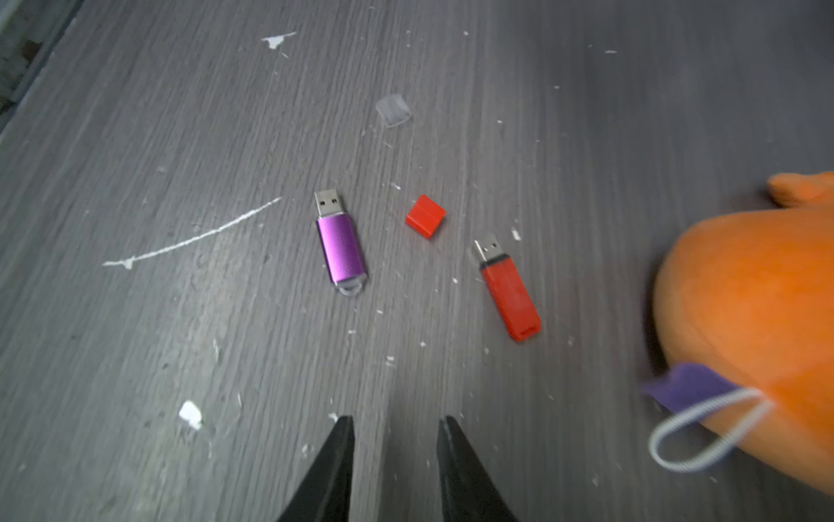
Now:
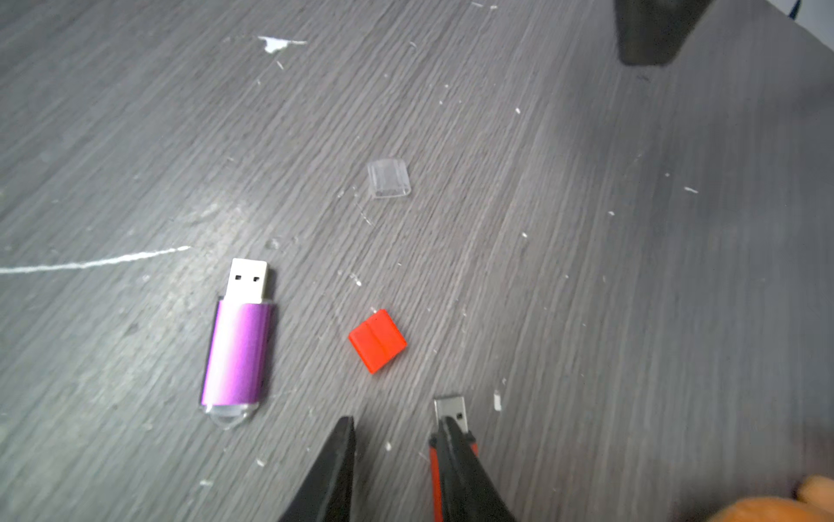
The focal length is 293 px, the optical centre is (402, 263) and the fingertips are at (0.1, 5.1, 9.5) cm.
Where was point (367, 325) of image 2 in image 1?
[416, 207]
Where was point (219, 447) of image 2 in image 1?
[351, 310]
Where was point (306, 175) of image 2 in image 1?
[335, 128]
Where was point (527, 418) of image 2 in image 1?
[538, 239]
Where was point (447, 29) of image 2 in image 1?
out of view
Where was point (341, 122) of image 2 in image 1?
[344, 82]
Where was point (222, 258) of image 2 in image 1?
[304, 198]
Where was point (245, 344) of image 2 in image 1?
[344, 239]
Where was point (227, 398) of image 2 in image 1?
[348, 273]
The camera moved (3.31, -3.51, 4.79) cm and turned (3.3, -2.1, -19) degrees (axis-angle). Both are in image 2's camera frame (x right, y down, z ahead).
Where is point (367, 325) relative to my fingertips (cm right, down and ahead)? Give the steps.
Same point in image 1: (416, 207)
Lens distortion: small, but non-square pixels can throw off triangulation
Depth ≈ 10.8 cm
Right of the camera ≈ -1.3 cm
Down from the camera ≈ 2.1 cm
From the fingertips = (right, down, depth) - fingertips = (-1.3, 2.1, 10.8) - (0.1, 5.1, 9.5) = (-1.4, -3.0, 1.3) cm
Between the fingers? no
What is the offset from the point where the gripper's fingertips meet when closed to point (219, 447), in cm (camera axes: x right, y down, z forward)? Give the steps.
Same point in image 1: (351, 310)
Lens distortion: small
Corrected for the turn = (351, 310) rotated by (-3.3, 2.1, 19) degrees = (346, 309)
Parallax in y = 309 - 447 = -138 px
Pixels from centre = 309 - 263 = 46 px
Depth = (focal length * move down - pixels from centre * move ahead) / parallax = (293 * (-3.51) - 46 * 4.79) / (-138) = (-1028.43 - 220.34) / (-138) = -1248.77 / (-138) = 9.0 cm
Right of the camera ≈ -5.7 cm
Down from the camera ≈ 5.3 cm
From the fingertips = (right, down, depth) - fingertips = (-5.7, 5.3, 9.0) - (0.1, 5.1, 9.5) = (-5.8, 0.2, -0.5) cm
Between the fingers? no
